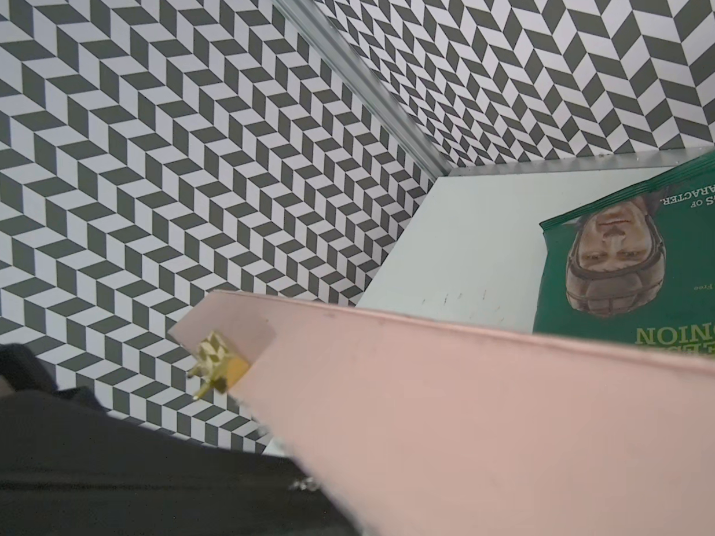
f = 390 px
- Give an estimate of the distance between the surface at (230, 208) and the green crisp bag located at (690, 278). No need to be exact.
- The direct distance between the surface at (230, 208) and the green crisp bag located at (690, 278) works out to 21 inches.
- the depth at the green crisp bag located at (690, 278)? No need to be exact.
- The camera sees the green crisp bag located at (690, 278) at a depth of 9 inches.
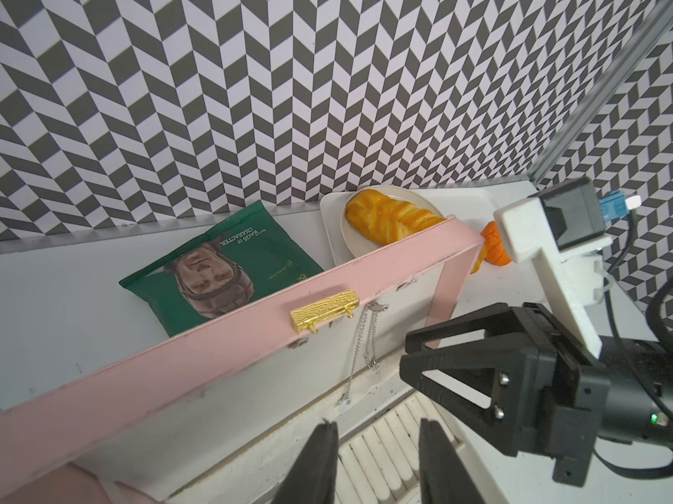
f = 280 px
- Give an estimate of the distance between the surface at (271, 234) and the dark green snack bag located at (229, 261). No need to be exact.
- The direct distance between the surface at (271, 234) and the dark green snack bag located at (229, 261) works out to 3 inches.
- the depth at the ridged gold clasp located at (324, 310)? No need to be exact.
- The camera sees the ridged gold clasp located at (324, 310) at a depth of 5 inches.
